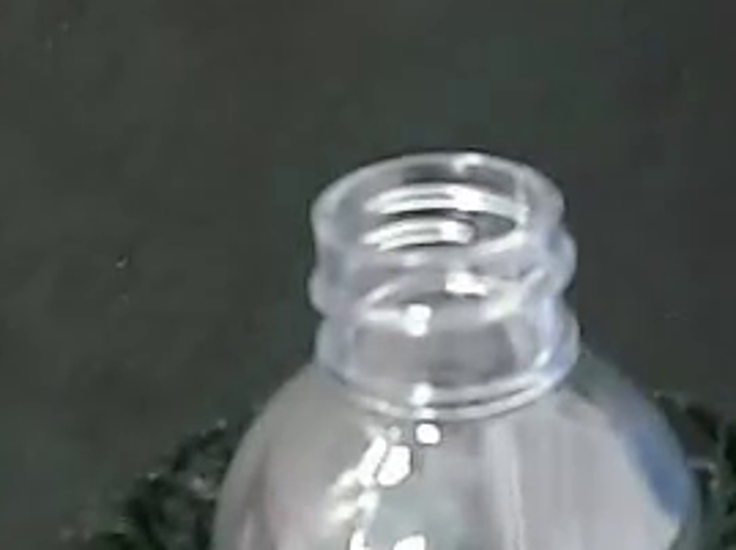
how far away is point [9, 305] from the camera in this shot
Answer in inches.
The camera sees point [9, 305] at a depth of 8.9in.
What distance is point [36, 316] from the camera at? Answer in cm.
The camera is separated from point [36, 316] by 22.7cm.
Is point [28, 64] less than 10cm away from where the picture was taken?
No.
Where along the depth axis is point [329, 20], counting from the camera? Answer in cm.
Point [329, 20] is at a depth of 22.2cm.
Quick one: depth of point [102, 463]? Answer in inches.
The z-distance from the camera to point [102, 463] is 9.2in.
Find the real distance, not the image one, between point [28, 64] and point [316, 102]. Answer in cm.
The estimated distance from point [316, 102] to point [28, 64] is 4.8cm.
